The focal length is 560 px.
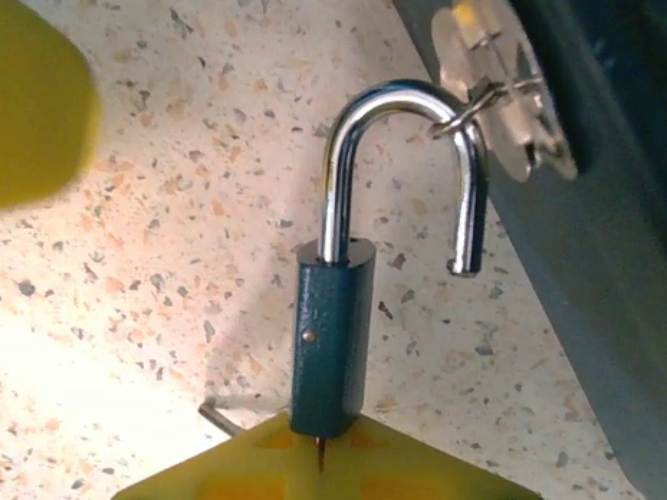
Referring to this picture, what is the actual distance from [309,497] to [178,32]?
3.62 inches

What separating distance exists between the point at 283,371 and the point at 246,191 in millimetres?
38

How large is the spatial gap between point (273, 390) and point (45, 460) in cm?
5.5

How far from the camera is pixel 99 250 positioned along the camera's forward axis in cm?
11.9

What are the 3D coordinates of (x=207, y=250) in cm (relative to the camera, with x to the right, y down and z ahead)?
(-2.6, 0.0, 11.6)

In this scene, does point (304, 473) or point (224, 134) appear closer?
point (304, 473)

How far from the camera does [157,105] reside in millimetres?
115

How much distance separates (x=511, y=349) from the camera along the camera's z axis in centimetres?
11.2

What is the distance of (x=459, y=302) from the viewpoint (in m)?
0.112

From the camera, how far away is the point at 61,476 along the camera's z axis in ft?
0.407

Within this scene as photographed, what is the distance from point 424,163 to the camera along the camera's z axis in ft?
0.363

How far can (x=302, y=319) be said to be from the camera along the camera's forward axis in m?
0.078

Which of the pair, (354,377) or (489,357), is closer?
(354,377)

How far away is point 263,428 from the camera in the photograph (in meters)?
0.084

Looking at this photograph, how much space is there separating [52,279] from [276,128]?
0.059 meters

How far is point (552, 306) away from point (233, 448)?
6.0 cm

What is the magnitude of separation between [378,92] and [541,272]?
0.046 m

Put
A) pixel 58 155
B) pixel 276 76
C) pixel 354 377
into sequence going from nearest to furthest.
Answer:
pixel 58 155 < pixel 354 377 < pixel 276 76

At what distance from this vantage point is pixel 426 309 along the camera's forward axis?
11.3 centimetres

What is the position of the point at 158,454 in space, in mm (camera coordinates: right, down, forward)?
(-38, 44, 121)

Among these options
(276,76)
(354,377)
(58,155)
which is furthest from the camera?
(276,76)

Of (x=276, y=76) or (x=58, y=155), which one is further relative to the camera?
(x=276, y=76)

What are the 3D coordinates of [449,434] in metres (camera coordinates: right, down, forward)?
(0.023, 0.037, 0.115)
